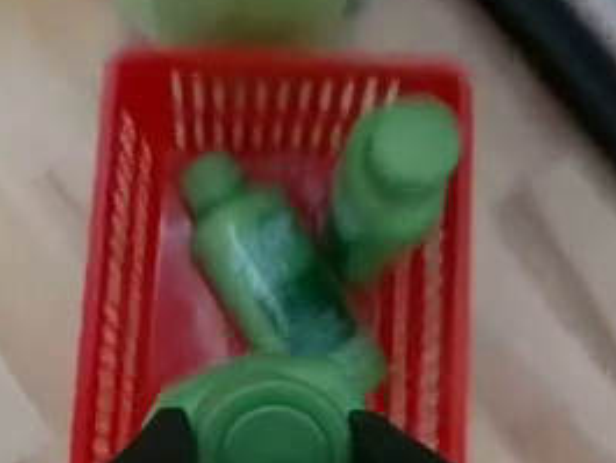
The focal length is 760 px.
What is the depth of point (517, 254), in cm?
27.9
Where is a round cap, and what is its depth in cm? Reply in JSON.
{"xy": [417, 133], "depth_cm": 18.2}
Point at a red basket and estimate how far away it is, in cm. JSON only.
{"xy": [268, 108], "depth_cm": 25.8}
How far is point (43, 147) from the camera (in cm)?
29.1
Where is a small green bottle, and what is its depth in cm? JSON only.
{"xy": [268, 403], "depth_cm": 9.7}
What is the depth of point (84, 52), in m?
0.296
